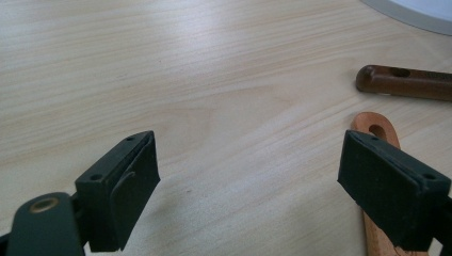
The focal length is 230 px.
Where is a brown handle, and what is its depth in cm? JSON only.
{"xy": [381, 79], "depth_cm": 15.7}
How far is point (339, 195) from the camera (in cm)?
12.7
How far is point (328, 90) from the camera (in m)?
0.166
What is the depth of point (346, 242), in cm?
11.5
